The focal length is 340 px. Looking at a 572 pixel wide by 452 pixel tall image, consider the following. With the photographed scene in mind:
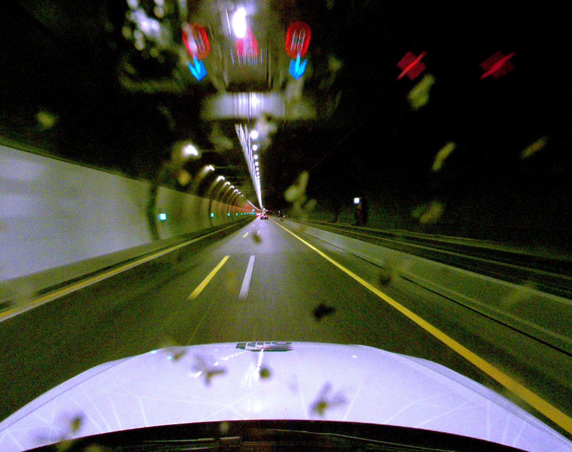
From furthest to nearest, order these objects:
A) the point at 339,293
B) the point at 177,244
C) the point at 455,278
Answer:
1. the point at 177,244
2. the point at 339,293
3. the point at 455,278

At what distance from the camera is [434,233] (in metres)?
22.2

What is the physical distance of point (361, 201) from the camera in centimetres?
3633

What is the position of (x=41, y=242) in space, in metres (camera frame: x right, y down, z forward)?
(-6.55, 0.43, 8.68)

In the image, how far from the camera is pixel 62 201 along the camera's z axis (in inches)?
383

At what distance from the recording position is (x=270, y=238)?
2050cm

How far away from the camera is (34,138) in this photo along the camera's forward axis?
7.93 m

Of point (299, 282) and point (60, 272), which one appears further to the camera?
point (60, 272)

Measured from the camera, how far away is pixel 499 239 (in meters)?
16.3

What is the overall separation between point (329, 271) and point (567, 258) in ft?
25.1

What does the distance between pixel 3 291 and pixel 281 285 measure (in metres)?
5.36

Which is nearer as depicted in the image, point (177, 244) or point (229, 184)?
point (177, 244)

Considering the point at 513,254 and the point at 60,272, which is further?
the point at 513,254

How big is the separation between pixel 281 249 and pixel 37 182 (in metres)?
8.75

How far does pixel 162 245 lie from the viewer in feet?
50.8

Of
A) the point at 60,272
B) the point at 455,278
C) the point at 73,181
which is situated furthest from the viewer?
the point at 73,181

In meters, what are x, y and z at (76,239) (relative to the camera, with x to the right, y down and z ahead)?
(-6.66, 0.41, 10.32)

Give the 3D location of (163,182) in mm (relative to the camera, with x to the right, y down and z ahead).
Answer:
(-7103, -2452, 19035)

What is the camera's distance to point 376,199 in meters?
32.9

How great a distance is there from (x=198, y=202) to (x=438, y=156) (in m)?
20.0

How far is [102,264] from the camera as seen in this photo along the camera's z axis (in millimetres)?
9699

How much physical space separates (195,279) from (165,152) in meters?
10.8

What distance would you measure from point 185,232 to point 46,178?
1605cm
